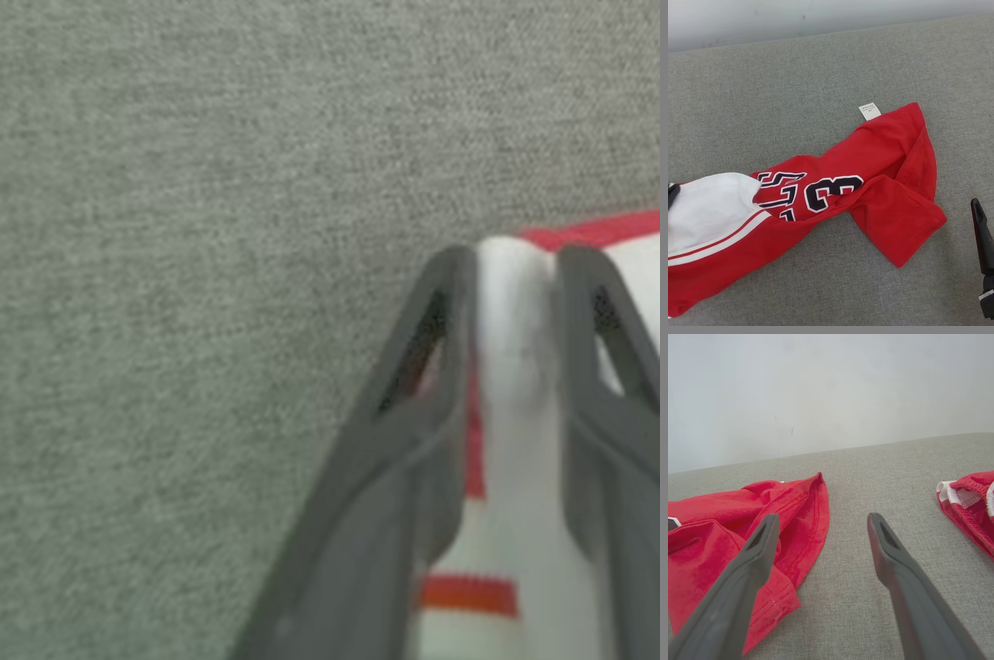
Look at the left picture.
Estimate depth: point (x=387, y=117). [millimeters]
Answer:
129mm
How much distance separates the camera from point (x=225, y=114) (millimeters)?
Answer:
126mm
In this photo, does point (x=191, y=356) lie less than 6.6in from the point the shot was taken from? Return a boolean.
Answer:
True
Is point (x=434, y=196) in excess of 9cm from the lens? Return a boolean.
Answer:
True
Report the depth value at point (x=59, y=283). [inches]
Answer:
4.7in
